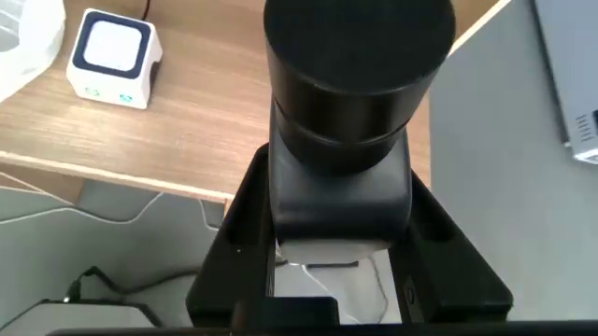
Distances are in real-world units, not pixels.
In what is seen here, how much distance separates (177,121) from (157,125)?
0.098 ft

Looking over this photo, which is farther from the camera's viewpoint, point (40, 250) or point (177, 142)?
point (40, 250)

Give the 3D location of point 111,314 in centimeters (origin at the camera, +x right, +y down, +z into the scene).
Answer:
(-45.8, 36.0, 74.7)

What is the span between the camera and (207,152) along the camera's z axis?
492 mm

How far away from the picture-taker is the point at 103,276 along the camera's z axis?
0.944m

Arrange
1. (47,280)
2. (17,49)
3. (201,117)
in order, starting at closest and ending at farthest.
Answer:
(17,49) < (201,117) < (47,280)

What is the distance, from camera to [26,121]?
42.6 centimetres

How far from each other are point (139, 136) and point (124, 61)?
0.110 m

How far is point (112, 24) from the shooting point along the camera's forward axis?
1.422 feet

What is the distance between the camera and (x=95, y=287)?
0.936 m

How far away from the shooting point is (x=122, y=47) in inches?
16.95

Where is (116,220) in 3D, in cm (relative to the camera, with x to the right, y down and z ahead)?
(-59.6, 17.5, 100.1)

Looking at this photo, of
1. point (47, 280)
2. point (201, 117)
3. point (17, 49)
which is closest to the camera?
point (17, 49)

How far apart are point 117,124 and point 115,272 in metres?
0.713

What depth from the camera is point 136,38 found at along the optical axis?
1.440 feet

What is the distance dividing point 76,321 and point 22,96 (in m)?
0.589

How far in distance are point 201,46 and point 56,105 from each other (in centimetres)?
24.1

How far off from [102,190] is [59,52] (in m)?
0.667

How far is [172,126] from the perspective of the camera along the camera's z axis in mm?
487

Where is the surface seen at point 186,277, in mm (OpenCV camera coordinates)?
(-372, 368, 1019)

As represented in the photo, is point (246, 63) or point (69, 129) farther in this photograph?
point (246, 63)

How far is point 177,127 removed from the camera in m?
0.490

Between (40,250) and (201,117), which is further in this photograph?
(40,250)
